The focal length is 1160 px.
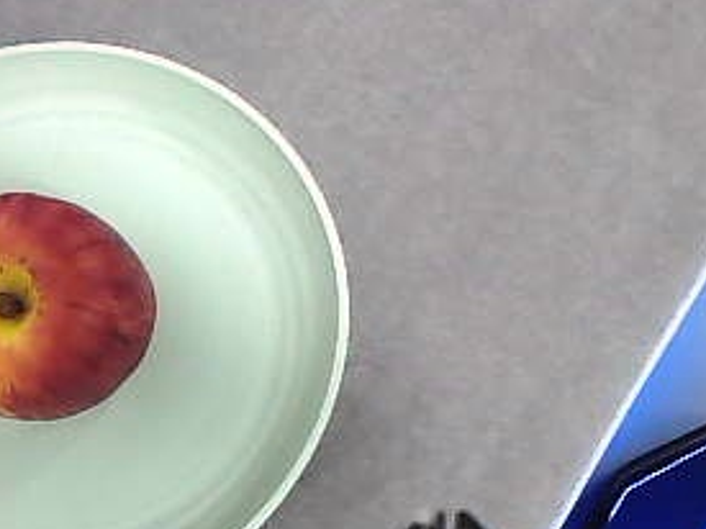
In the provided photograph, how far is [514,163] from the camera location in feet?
1.421

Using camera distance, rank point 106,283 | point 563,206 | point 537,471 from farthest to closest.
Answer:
1. point 563,206
2. point 537,471
3. point 106,283

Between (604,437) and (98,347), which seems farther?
(604,437)

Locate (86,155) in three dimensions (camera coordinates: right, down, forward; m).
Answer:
(-0.097, -0.040, 0.438)

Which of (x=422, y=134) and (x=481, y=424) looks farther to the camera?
(x=422, y=134)

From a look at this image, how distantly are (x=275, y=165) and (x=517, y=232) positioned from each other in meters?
0.090

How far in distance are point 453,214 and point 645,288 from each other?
75 mm

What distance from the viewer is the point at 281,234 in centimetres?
42.3

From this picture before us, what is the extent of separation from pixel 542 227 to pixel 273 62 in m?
0.121

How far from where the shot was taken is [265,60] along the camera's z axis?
0.452m

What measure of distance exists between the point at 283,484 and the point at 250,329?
0.061 m

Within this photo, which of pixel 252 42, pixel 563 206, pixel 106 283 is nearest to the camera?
pixel 106 283

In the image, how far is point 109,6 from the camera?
0.463 metres

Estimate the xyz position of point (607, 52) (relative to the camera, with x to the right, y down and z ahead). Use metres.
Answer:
(0.097, -0.081, 0.445)

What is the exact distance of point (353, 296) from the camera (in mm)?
420

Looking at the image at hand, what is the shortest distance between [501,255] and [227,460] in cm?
12.2

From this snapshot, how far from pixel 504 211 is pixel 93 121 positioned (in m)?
0.153

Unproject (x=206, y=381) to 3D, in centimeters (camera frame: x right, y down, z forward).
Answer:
(-5.1, 4.1, 40.9)

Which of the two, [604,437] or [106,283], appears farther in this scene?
[604,437]

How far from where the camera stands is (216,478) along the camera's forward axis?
39.7 centimetres

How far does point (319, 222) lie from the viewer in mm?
410

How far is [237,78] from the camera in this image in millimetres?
450

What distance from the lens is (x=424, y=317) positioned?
16.36 inches
